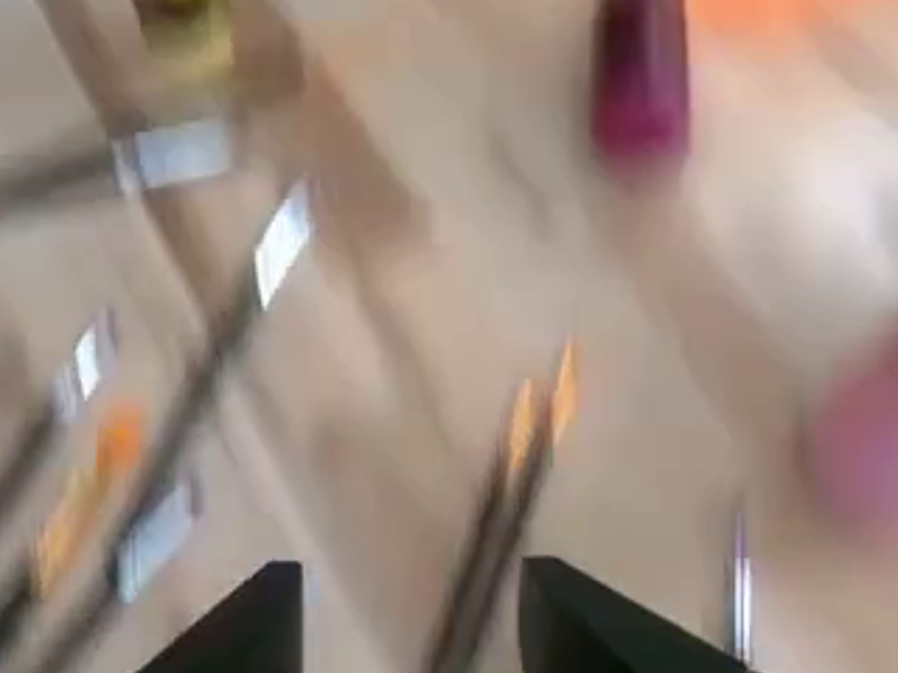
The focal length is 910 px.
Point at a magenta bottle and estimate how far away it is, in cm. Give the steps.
Location: (641, 18)
Opposite edges: (593, 49), (686, 49)
Apparent size = 686 - 593 = 93 px
Actual size: about 3.3 cm
Depth = focal length * actual size / apparent size = 910 * 3.3 / 93 = 32.3 cm
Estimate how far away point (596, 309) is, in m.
0.301
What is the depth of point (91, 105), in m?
0.348
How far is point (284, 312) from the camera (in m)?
0.303
